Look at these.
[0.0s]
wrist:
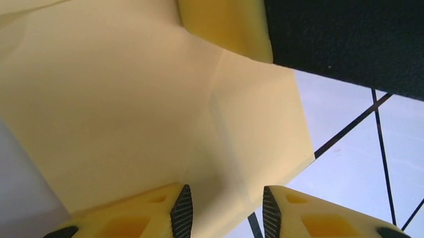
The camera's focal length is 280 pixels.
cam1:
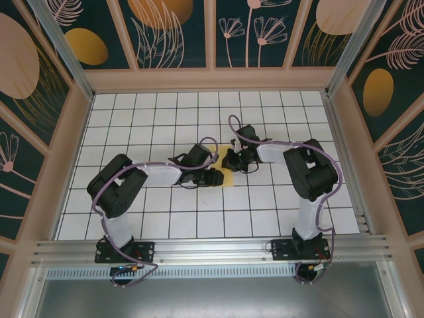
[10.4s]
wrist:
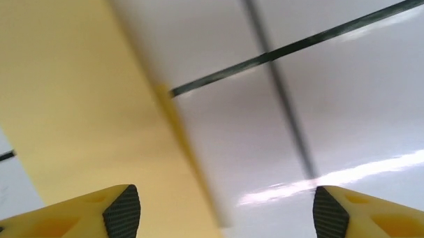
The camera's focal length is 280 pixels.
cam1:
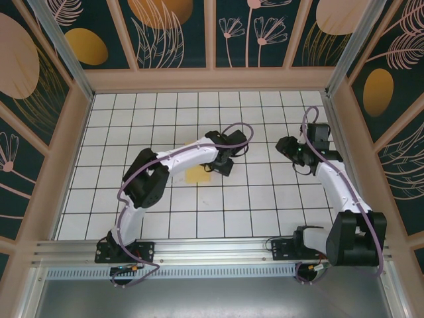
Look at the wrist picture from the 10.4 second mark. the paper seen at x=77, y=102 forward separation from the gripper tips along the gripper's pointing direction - 6 cm
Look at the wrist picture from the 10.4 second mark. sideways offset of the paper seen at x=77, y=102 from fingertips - 8 cm to the left
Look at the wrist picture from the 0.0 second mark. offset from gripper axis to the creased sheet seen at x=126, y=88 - 3 cm to the left, 4 cm up
